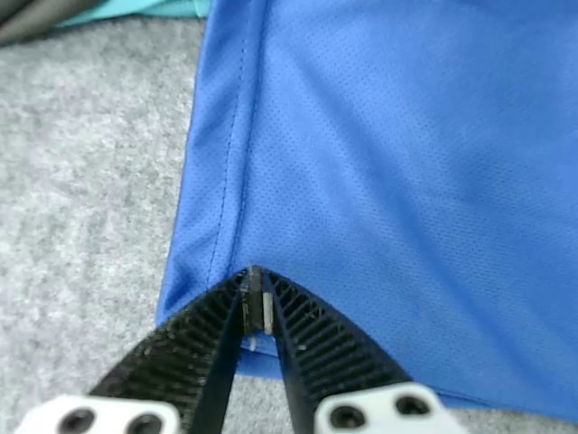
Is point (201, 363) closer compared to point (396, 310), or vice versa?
point (201, 363)

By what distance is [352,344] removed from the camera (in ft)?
0.30

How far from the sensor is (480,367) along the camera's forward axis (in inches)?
5.36

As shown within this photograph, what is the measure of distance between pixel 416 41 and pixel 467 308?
8.9 cm

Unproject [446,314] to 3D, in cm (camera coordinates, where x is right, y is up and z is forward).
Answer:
(5.5, -3.4, 13.6)

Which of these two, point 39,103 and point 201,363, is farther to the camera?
point 39,103

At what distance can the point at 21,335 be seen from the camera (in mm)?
133

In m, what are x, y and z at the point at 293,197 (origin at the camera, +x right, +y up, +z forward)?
(0.005, 0.005, 0.133)

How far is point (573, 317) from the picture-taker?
137 mm

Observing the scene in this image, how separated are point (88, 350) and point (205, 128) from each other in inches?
3.18

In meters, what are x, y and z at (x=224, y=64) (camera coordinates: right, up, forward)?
(-0.017, 0.046, 0.129)

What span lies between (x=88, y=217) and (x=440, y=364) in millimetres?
123

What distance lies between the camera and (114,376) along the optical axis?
83mm

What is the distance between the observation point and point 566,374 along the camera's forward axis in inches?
5.38

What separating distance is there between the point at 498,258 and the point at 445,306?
2.4cm

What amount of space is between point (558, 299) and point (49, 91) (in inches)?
7.03

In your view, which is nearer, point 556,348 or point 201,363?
point 201,363

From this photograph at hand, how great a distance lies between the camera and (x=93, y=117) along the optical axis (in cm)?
13.0

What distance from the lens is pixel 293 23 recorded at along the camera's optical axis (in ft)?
0.43

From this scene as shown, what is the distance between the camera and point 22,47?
0.422 ft

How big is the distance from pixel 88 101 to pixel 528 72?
0.14m
